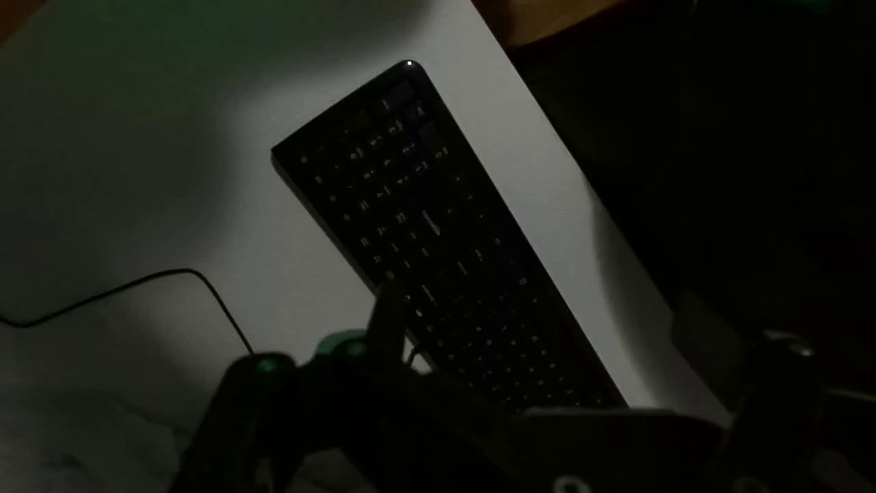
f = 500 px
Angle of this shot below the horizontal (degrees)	68
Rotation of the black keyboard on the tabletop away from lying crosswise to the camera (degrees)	58
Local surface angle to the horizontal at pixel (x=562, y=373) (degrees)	4
